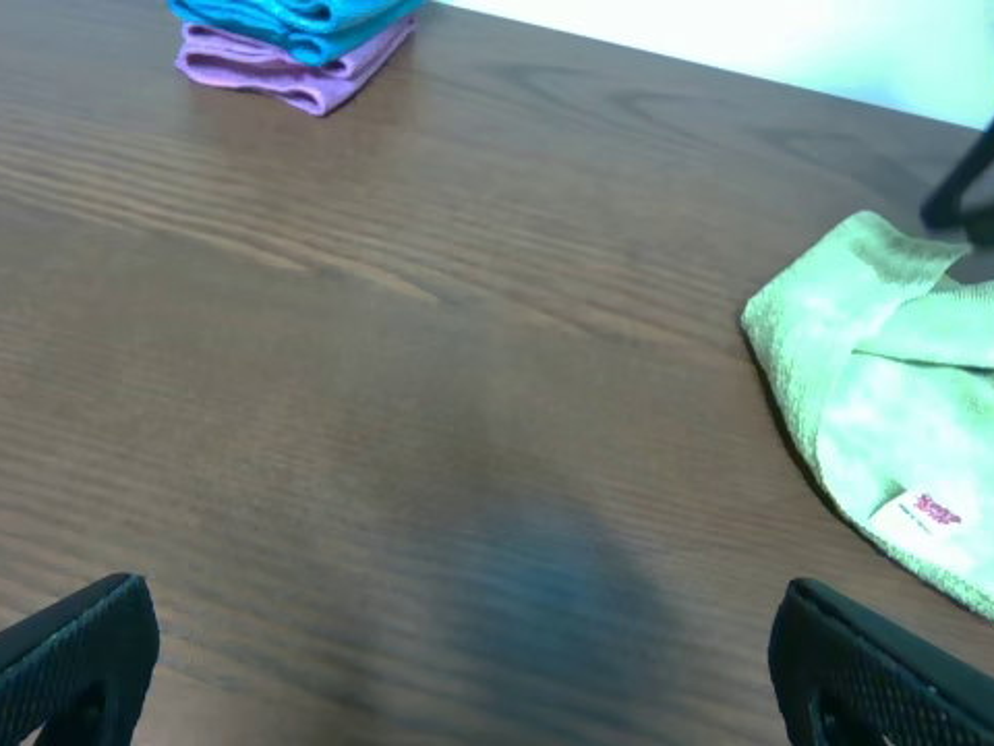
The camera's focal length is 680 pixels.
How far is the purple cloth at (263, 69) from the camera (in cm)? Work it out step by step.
Real size: about 12.4 cm
Edges: (185, 73), (382, 64)
Apparent size = sqrt((382 - 185)^2 + (73 - 64)^2) = 197 px
Depth = focal length * real size / apparent size = 680 * 12.4 / 197 = 42.8 cm
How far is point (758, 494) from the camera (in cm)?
27.5
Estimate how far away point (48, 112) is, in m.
0.371
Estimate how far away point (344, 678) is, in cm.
20.5
